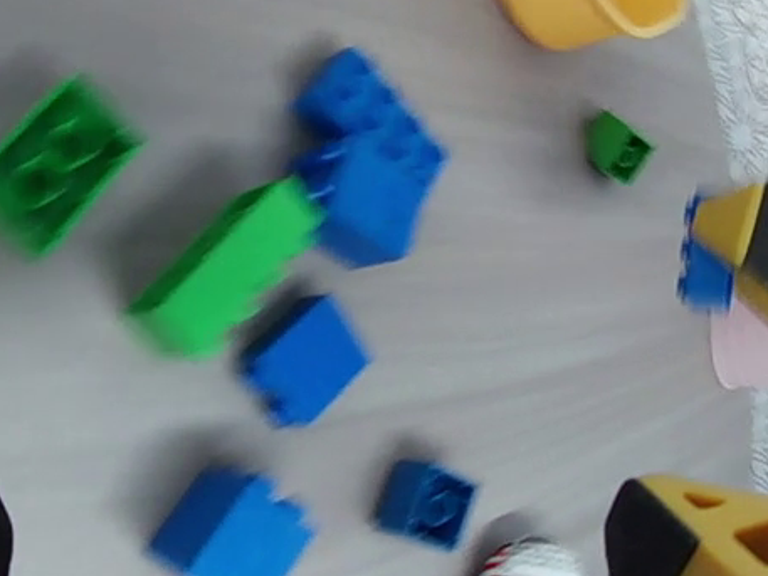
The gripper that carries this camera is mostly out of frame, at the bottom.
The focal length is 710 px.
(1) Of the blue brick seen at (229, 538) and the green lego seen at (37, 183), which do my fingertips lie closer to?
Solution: blue brick
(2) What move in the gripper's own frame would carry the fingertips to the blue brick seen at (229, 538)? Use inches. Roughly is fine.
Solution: left by 1, then down by 4, then forward by 3
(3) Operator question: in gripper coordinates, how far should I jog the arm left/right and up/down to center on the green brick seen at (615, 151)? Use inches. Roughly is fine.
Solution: right by 8, then down by 3
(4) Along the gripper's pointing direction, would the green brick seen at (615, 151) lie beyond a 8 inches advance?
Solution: yep
